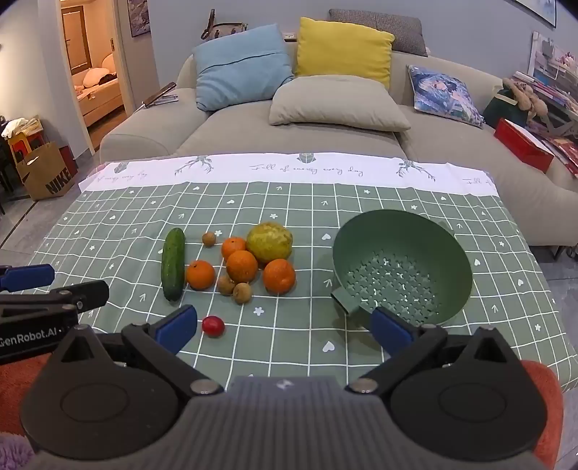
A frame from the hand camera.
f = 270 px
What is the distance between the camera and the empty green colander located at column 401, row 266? 15.7 inches
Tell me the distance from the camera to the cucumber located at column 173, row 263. 15.2 inches
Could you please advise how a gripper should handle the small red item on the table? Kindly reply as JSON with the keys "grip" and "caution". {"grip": "Close the jaws gently around its sides", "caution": "Use light force, as it may be soft and could roll away"}
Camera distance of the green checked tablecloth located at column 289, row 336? 13.2 inches
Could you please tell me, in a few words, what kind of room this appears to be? A living room
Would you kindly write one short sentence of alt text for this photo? Black robot arms reach toward a table with a checked cloth, assorted produce and a green colander, with a sofa behind.
